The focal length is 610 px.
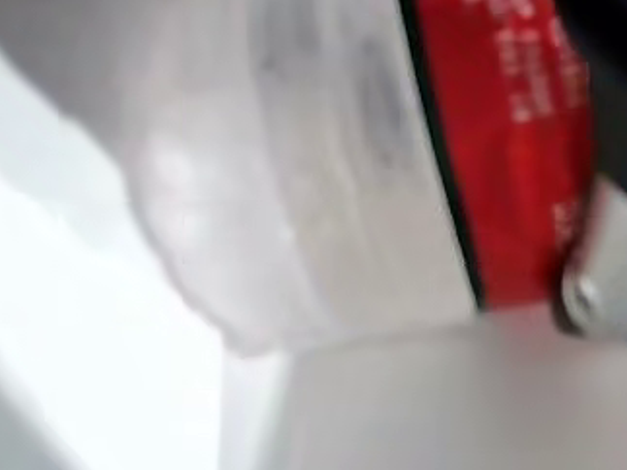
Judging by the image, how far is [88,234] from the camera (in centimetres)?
8.1

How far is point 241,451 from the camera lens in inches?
3.77

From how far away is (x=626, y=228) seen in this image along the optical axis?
7.1 centimetres

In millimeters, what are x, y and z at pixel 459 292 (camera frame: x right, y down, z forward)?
(21, 8, 87)

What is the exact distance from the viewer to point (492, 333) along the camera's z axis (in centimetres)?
9.8

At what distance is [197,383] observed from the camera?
93 millimetres

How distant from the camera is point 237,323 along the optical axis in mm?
94

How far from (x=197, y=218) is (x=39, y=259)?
0.020 metres

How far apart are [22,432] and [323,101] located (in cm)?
5.0

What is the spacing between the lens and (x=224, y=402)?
97 mm

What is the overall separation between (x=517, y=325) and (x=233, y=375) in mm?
46

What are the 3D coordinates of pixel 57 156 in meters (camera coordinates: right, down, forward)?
(-0.029, -0.009, 0.079)

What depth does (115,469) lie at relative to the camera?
79 millimetres

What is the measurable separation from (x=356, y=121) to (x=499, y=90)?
0.75 inches
